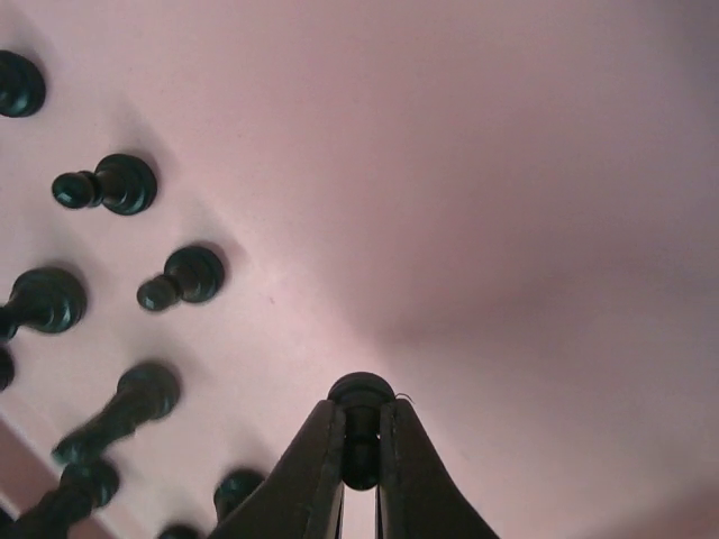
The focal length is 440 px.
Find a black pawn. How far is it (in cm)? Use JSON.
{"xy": [193, 275], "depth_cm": 11.1}
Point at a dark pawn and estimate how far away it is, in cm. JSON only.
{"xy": [124, 184], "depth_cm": 10.7}
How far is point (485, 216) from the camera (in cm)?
10.4
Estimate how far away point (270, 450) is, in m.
0.130
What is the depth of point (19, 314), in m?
0.111
